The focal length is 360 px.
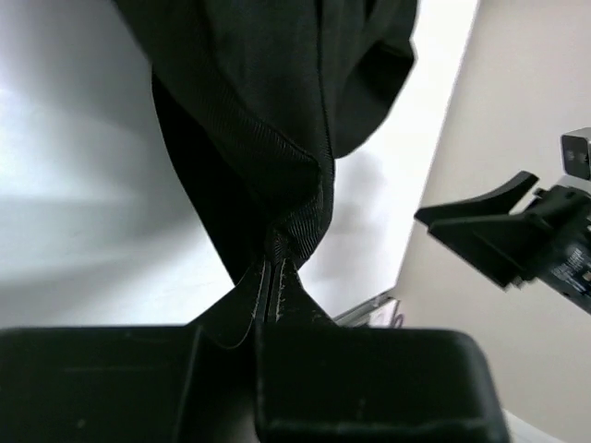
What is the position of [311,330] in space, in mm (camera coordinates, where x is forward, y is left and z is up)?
(34, -2, -10)

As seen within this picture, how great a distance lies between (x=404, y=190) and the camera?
2.163 ft

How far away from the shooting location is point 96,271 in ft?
0.60

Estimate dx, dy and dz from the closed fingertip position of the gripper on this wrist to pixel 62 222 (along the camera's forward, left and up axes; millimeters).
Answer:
(12, 97, 17)

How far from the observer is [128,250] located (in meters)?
0.20

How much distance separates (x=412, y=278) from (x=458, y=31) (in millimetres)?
505

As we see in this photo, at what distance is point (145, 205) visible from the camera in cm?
19.6

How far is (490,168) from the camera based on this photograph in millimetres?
744

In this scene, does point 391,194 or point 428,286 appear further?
point 428,286

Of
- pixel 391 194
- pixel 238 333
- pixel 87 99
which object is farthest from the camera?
pixel 391 194

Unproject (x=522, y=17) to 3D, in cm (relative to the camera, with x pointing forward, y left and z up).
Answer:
(71.3, -46.1, 40.8)

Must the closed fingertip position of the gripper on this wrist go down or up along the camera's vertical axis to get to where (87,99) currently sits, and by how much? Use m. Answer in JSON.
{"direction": "up", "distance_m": 0.070}

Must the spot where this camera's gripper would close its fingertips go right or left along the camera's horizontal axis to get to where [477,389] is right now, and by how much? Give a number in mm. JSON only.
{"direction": "right", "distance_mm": 21}

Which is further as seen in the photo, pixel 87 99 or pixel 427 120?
pixel 427 120

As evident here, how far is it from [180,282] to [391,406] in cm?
22.5

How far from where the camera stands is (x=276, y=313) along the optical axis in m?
0.09

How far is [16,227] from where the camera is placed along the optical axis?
147 mm

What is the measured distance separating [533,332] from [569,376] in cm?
9.6

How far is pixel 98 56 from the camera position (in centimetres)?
15.4

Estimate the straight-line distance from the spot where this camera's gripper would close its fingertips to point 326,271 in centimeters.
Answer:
30.7

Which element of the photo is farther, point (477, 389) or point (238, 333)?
point (238, 333)

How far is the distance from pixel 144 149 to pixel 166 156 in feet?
0.05

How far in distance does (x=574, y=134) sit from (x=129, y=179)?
0.39 meters

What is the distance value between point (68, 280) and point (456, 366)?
0.19 metres

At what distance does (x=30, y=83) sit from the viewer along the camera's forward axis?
5.36 inches

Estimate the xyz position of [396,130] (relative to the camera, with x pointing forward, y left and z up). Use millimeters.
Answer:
(520, -154, 133)

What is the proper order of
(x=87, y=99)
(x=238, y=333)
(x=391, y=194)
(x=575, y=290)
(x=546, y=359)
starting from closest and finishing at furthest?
(x=238, y=333) → (x=87, y=99) → (x=575, y=290) → (x=391, y=194) → (x=546, y=359)
